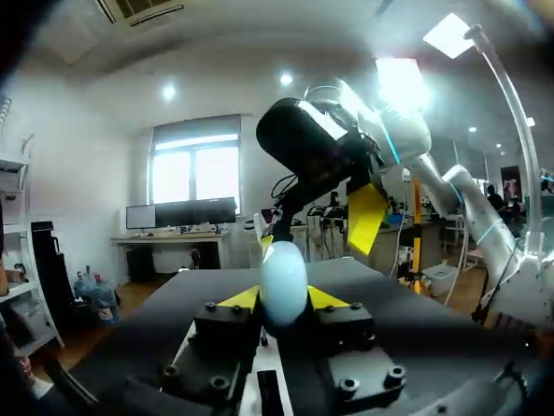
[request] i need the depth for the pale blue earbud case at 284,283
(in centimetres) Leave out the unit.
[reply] 10.0
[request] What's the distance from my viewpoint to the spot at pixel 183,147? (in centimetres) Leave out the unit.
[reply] 285.0
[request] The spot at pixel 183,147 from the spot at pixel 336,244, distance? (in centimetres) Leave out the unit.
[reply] 271.5
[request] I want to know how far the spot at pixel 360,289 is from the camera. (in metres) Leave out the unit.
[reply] 0.431
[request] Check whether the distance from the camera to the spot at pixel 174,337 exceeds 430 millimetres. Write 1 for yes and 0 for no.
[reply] 0
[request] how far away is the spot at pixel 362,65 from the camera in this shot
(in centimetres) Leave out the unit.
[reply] 178.8
